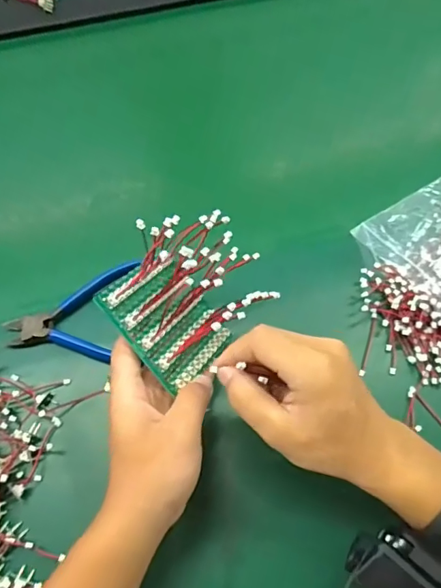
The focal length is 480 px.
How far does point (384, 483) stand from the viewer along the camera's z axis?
26.6 centimetres

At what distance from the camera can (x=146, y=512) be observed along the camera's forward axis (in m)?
0.27

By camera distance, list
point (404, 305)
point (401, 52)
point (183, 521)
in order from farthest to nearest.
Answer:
point (401, 52) > point (404, 305) > point (183, 521)

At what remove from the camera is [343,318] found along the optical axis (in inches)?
15.84

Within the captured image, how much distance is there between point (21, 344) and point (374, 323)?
0.952 feet

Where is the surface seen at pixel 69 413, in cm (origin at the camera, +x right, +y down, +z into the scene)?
(-11.8, 9.5, 37.3)

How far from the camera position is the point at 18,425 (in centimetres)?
36.5

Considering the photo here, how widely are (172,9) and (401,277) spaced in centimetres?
46.0

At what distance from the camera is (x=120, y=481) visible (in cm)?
27.8

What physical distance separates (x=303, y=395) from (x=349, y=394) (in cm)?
2.6

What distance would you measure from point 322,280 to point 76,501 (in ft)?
0.88

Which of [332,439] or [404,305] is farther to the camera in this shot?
[404,305]

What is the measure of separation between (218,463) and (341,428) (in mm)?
124

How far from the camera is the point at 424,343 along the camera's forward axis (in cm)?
37.2

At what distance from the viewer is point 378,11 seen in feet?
2.11

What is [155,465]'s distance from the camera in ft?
0.88

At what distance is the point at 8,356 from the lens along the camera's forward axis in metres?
0.40

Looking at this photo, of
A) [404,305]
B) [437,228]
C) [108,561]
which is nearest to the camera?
[108,561]

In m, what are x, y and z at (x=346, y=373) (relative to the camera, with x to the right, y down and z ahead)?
(0.072, 0.046, 0.266)

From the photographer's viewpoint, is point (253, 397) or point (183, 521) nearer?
point (253, 397)

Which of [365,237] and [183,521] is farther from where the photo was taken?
[365,237]

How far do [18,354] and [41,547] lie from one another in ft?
0.49

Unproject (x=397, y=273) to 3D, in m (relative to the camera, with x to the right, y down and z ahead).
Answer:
(0.149, -0.017, 0.398)
